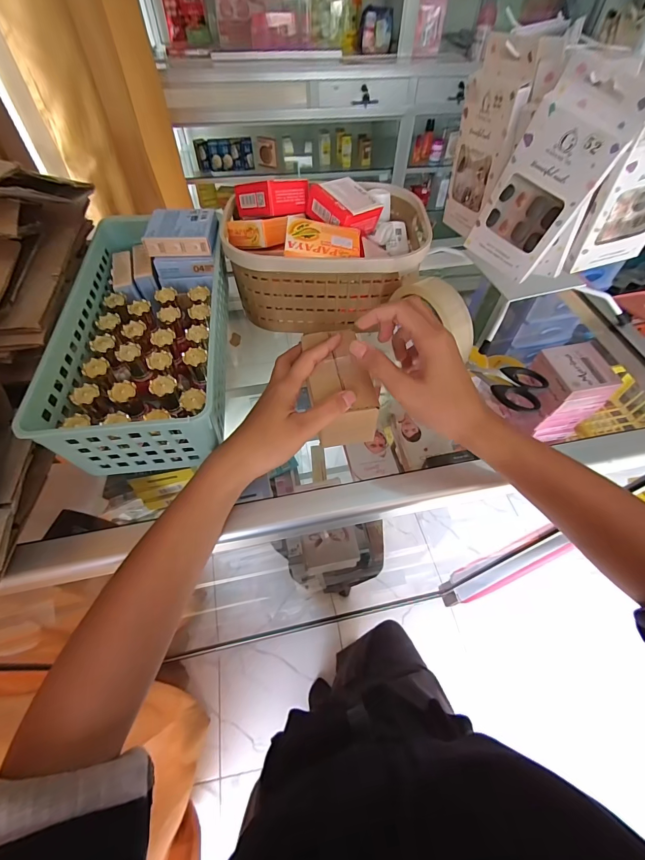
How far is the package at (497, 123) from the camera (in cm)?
32.4
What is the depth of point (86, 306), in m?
0.30
